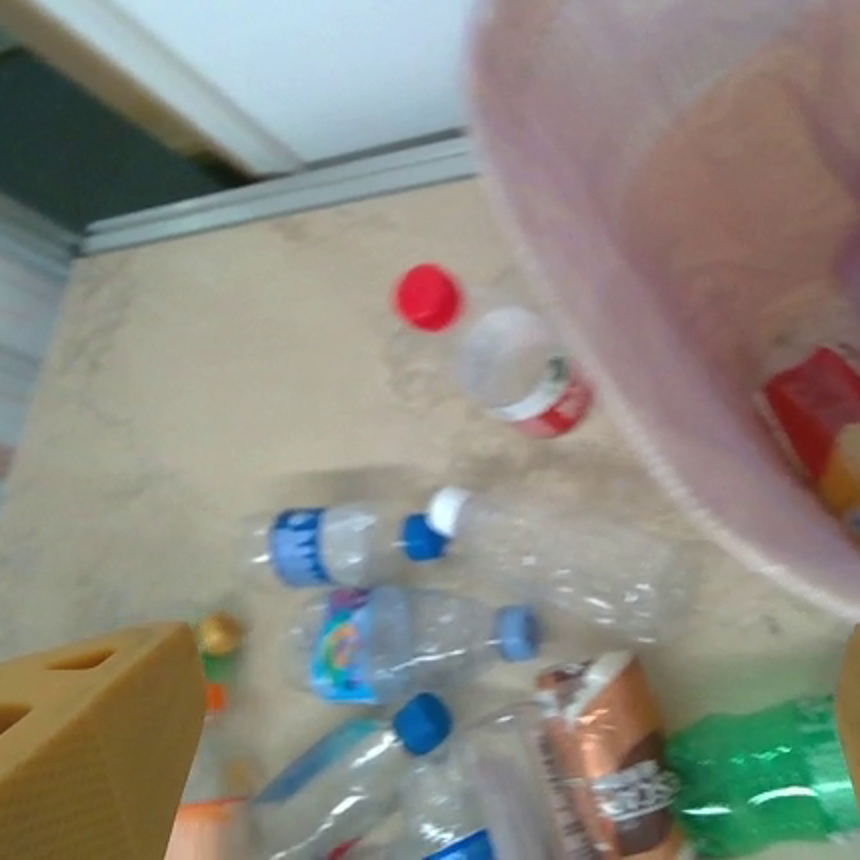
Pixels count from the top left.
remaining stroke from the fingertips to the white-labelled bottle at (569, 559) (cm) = 27.1
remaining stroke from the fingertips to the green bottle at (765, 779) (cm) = 16.7
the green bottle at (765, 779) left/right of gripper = right
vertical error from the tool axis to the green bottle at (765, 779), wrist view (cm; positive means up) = -25.1
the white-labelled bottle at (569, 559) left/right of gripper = right
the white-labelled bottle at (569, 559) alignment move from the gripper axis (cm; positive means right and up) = [2.6, -21.1]
